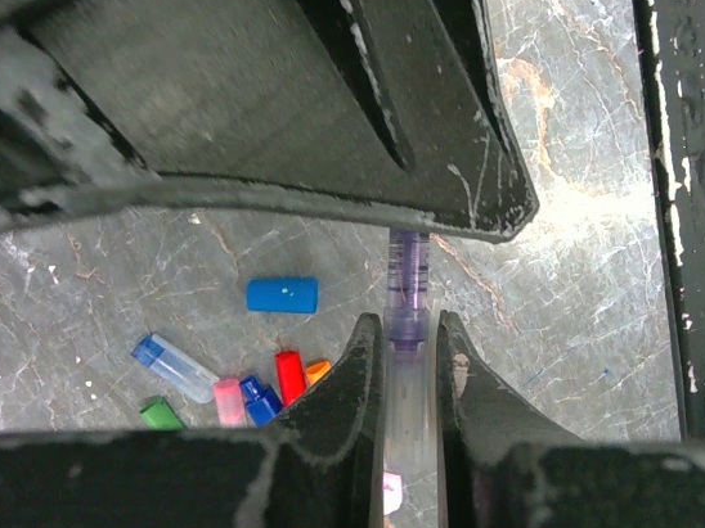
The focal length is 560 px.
Depth-wise, of the spot at (328, 114) and the spot at (390, 335), the nearer is the spot at (328, 114).
Measured from the camera, the spot at (504, 288) is 0.261 m away.
The spot at (583, 239) has a depth from the camera of 0.251 m.
Ranking the spot at (97, 303) and the spot at (445, 330) by depth, the farther comes out as the spot at (97, 303).
The Euclidean distance from the spot at (504, 288) to the spot at (97, 303) measures 0.197 m.
The direct distance between the spot at (445, 330) and the spot at (112, 36) works out to 0.085 m.
As far as I can tell, the spot at (112, 36) is 0.067 m from the camera.
The actual distance between the spot at (583, 239) and the spot at (390, 335) is close to 0.163 m.
